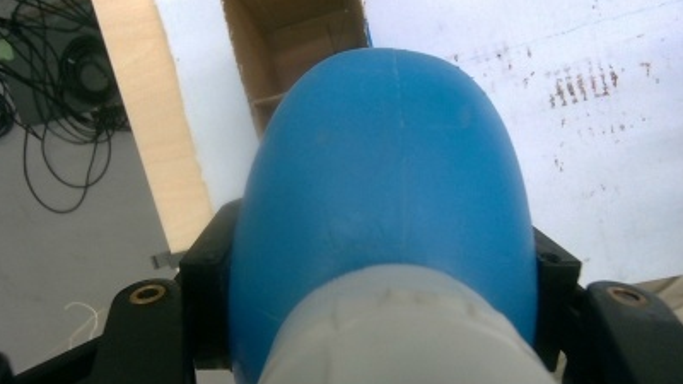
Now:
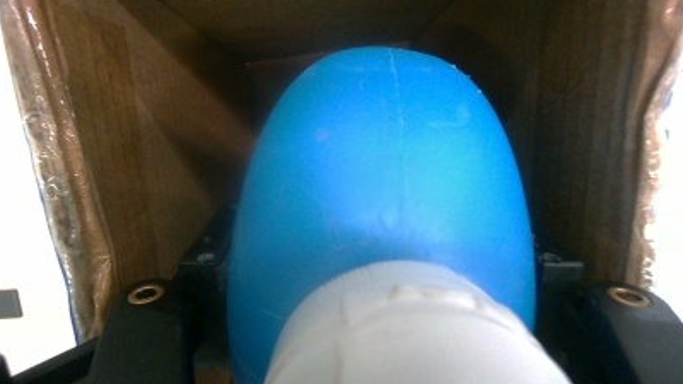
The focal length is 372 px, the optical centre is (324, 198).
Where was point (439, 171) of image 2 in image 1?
moved
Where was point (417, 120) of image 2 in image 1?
moved
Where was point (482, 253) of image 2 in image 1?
moved
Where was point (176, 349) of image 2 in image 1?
on the gripper
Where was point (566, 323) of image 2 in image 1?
on the gripper
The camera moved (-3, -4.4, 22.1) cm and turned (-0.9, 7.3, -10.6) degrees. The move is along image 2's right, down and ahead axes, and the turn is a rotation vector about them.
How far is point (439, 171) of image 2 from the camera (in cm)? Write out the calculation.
Same point in image 1: it moved, so can't triangulate
Depth ≈ 6.9 cm
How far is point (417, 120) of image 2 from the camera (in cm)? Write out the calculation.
Same point in image 1: it moved, so can't triangulate
Depth ≈ 7.0 cm
